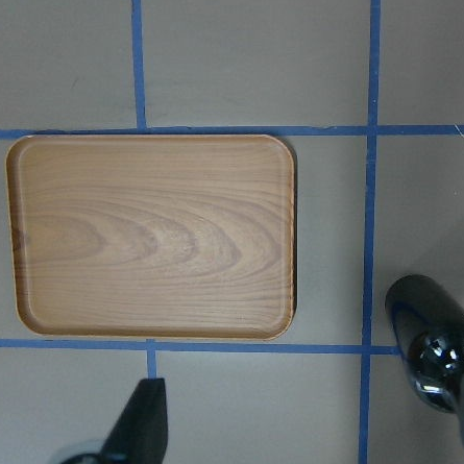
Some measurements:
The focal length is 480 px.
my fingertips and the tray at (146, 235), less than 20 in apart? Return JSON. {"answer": true}
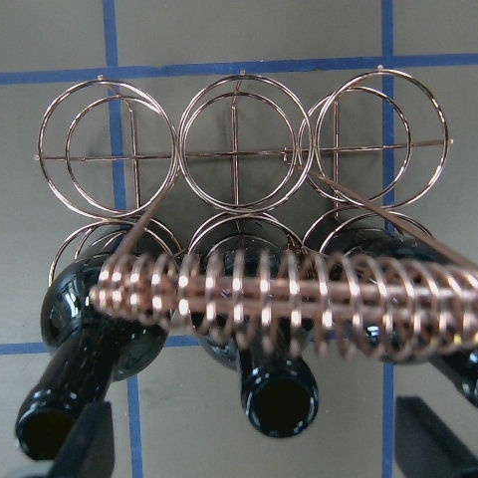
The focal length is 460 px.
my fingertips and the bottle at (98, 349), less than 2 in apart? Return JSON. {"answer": false}
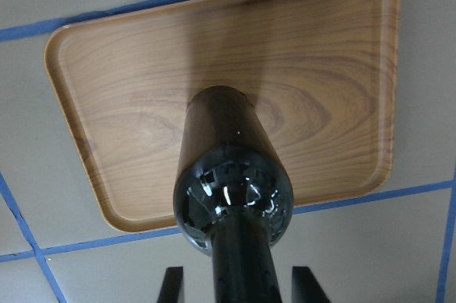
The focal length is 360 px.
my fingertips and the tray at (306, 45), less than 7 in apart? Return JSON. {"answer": false}
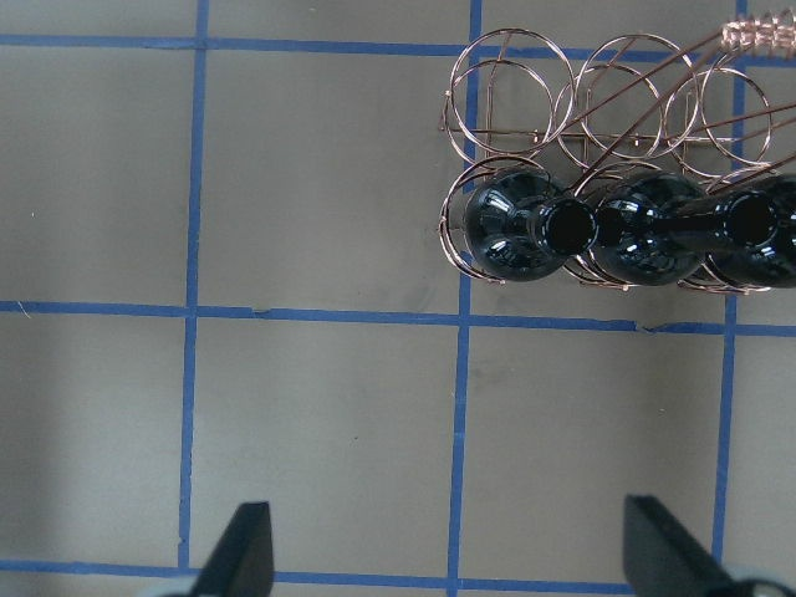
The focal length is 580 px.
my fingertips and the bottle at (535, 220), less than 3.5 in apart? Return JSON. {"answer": false}
